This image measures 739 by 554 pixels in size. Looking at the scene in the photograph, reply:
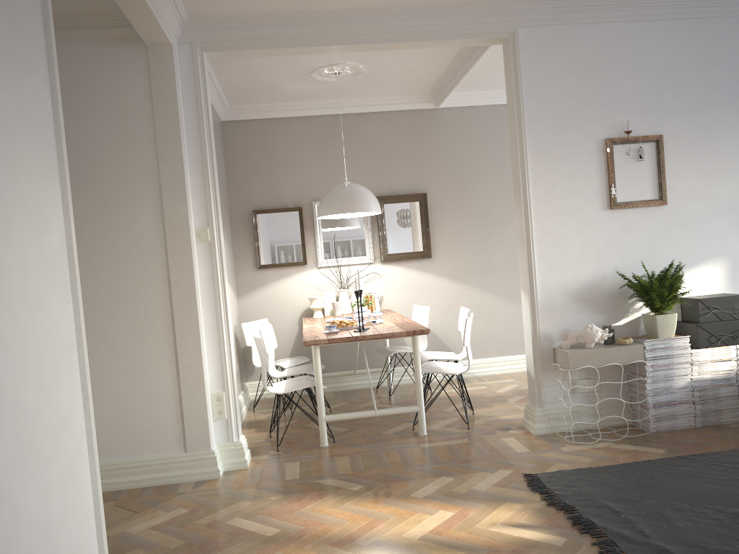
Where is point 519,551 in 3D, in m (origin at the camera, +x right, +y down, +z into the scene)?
(0.61, 1.08, 2.62)

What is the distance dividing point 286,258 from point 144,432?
2.62m

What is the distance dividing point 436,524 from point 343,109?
14.0 ft

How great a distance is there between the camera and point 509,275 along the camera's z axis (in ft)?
21.0

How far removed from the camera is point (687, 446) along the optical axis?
375 cm

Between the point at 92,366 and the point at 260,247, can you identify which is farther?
the point at 260,247

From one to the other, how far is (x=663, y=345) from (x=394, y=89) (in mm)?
3276

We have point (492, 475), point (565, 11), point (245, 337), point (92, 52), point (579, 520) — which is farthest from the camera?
point (245, 337)

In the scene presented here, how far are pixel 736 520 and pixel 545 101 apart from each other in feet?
8.80

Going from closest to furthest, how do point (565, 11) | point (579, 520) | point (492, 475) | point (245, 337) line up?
point (579, 520) → point (492, 475) → point (565, 11) → point (245, 337)

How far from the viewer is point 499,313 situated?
6.40m

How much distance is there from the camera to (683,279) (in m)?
4.10

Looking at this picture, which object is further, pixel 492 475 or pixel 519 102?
pixel 519 102

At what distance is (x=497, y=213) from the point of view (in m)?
6.36

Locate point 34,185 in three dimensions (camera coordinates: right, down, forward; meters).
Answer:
(-0.85, -0.26, 1.61)

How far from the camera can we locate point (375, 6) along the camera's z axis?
3.91 meters

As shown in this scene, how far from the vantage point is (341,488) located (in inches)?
139

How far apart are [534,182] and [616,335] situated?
1163 millimetres

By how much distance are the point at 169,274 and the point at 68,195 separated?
208 centimetres

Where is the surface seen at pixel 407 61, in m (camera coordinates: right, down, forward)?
(0.30, -1.79, 5.07)

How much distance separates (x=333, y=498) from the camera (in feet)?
11.2

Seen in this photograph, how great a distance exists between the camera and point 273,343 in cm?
530

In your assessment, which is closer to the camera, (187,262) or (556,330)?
(187,262)
